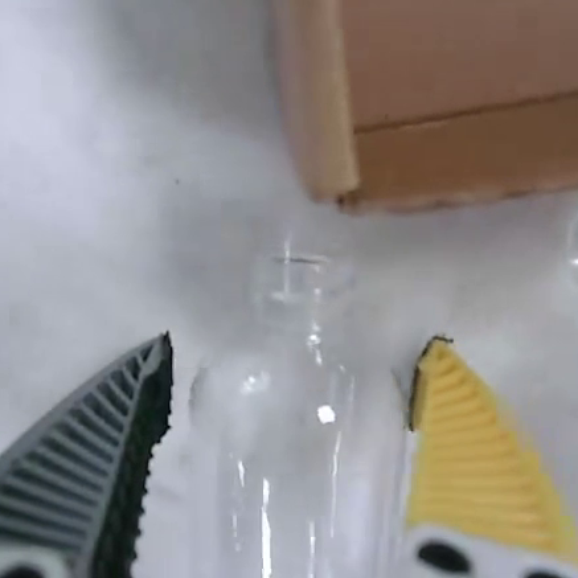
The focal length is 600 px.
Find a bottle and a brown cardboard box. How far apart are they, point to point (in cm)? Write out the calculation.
Bottle: pixel (275, 419), depth ≈ 13.4 cm
Brown cardboard box: pixel (454, 73), depth ≈ 11.6 cm
Offset across the image ≈ 7.9 cm
Depth offset = 13.4 − 11.6 = 1.8 cm
Straight-line distance = √(offset across the image² + depth offset²) = √(7.9² + 1.8²) = 8.1 cm
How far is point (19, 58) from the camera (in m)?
0.119
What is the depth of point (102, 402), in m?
0.103
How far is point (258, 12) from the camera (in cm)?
11.4
